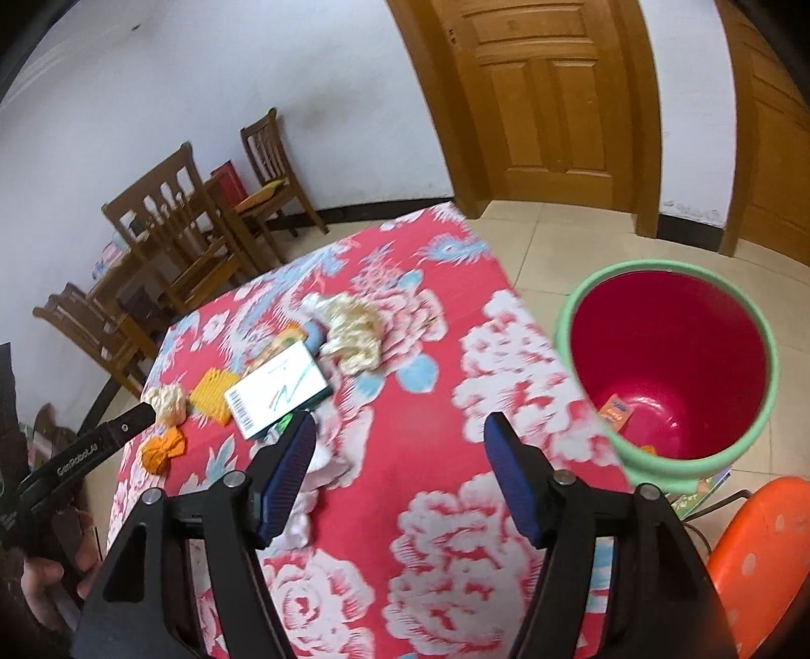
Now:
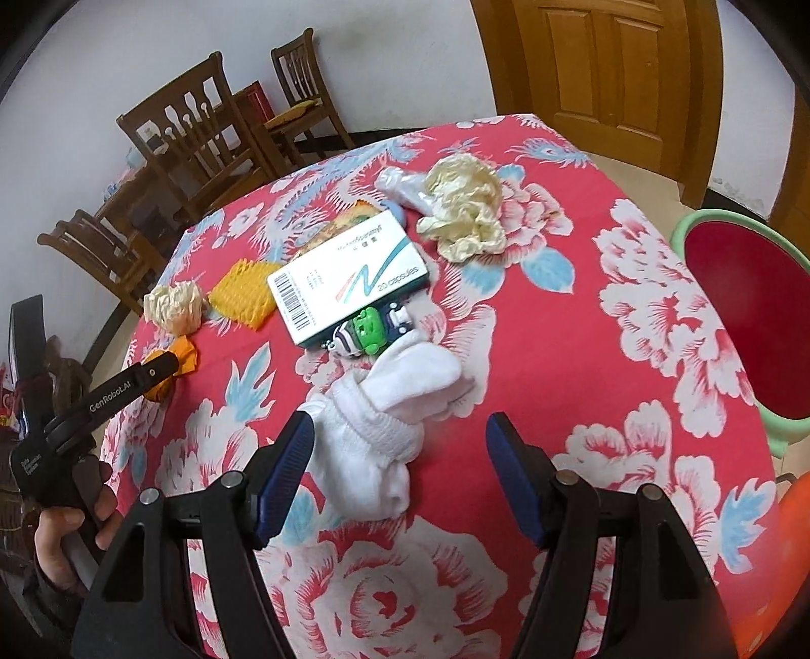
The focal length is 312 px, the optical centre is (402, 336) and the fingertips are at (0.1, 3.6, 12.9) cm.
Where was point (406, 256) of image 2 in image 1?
[311, 376]
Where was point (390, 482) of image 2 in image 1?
[293, 525]
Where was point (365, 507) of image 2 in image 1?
[281, 539]
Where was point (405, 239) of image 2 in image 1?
[310, 364]
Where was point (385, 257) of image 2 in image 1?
[297, 378]
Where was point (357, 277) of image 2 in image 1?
[280, 393]
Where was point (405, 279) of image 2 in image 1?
[312, 392]
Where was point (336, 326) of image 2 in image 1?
[269, 427]
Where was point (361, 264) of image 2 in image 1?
[282, 385]
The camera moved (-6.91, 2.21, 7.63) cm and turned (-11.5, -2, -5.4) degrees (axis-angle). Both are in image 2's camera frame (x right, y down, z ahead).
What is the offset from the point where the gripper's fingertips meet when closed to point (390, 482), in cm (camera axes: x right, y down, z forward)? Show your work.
Same point in image 1: (293, 525)
Lens distortion: too large to triangulate
Depth by eye ≈ 11.5 cm
Right of the camera ≈ -0.5 cm
Down from the camera ≈ 5.8 cm
From the fingertips = (right, down, depth) - fingertips = (-0.5, 5.8, 11.5) - (0.1, 3.6, 12.9) = (-0.6, 2.2, -1.4) cm
Is that point where the fingertips would close? maybe
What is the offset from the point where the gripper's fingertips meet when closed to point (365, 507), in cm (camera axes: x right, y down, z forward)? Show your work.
Same point in image 1: (281, 539)
Lens distortion: too large to triangulate
Depth by eye ≈ 11.1 cm
Right of the camera ≈ -1.5 cm
Down from the camera ≈ 6.8 cm
From the fingertips = (right, down, depth) - fingertips = (-1.5, 6.8, 11.1) - (0.1, 3.6, 12.9) = (-1.6, 3.2, -1.8) cm
Is that point where the fingertips would close? no
